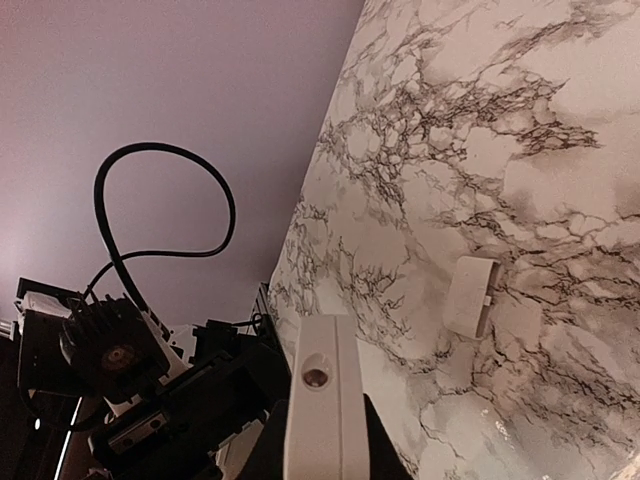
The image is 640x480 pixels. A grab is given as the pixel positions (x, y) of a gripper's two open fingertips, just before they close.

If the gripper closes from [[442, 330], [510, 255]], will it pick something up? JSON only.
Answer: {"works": true}

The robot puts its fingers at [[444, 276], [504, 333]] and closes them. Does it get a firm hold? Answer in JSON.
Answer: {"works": true}

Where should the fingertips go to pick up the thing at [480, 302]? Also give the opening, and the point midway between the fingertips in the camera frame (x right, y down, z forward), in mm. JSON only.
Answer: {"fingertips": [[447, 287], [505, 307]], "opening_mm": 59, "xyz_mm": [114, 42, 222]}

